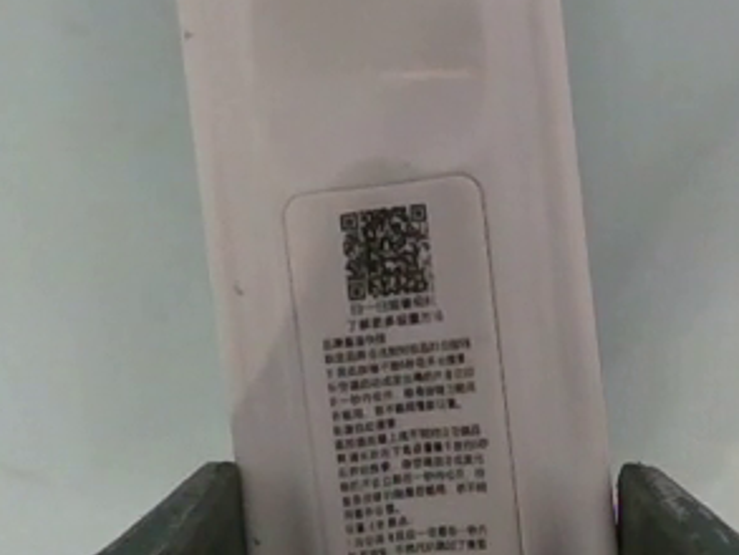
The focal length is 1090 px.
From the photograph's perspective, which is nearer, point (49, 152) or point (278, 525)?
point (278, 525)

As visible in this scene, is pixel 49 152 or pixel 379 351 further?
pixel 49 152

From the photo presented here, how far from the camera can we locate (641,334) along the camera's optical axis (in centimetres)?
16.7

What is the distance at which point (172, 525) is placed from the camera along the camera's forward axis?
117mm

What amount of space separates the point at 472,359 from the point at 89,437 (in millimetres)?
74

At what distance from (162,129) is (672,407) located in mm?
90

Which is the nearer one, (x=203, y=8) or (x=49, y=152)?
(x=203, y=8)

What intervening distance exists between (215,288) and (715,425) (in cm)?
8.1

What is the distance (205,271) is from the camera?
17.2 cm

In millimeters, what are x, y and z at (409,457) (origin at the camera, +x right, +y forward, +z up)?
(5, 134, -23)

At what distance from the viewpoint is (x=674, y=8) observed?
161 mm

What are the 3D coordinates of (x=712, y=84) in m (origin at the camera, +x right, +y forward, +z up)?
(0.051, 0.161, 0.029)

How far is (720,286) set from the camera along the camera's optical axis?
164 mm

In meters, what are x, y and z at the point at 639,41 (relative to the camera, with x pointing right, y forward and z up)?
(0.040, 0.162, 0.035)

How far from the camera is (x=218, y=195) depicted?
0.460 ft

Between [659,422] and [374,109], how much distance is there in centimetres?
7.0

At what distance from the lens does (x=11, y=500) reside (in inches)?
7.08

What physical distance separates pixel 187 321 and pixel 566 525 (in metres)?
0.071

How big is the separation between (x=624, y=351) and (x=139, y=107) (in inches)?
3.28

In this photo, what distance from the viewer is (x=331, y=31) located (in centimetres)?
13.6

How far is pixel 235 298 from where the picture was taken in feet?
0.459
